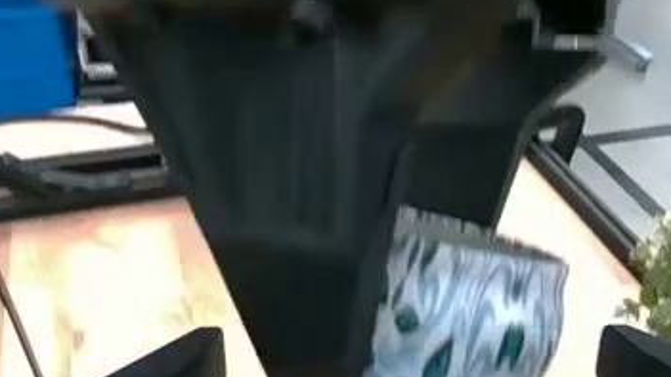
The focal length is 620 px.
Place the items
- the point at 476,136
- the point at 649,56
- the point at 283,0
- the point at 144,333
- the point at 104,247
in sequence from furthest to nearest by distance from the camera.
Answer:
the point at 649,56 > the point at 104,247 > the point at 144,333 > the point at 476,136 > the point at 283,0

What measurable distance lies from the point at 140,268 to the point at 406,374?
0.471 meters

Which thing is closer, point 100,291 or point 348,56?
point 348,56

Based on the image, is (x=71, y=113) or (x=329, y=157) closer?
(x=329, y=157)

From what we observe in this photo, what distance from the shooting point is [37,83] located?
2089 mm

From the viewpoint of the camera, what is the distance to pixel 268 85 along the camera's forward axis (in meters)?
0.089

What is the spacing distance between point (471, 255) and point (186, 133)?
51mm

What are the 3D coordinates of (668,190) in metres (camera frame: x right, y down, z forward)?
(1.167, 0.008, 2.139)

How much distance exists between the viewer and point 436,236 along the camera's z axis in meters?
0.108

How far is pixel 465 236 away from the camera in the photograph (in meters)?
0.113

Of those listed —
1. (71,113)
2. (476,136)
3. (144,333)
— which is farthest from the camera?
(71,113)

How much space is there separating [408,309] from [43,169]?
1.835 feet

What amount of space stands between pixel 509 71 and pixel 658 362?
0.295 ft

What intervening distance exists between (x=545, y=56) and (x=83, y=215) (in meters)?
0.524

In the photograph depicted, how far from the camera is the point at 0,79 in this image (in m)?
2.049

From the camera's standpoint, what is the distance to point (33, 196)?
57.1cm

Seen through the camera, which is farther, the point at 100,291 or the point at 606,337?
the point at 100,291

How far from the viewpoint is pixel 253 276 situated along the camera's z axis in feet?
0.333

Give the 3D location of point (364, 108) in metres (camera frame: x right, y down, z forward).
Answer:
(0.004, -0.011, 0.086)

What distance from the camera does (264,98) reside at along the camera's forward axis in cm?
9.0

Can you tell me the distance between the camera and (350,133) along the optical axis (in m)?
0.087

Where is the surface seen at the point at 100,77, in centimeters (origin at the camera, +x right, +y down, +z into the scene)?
(-81.0, -37.8, 219.0)

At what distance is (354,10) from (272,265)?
4.2 centimetres
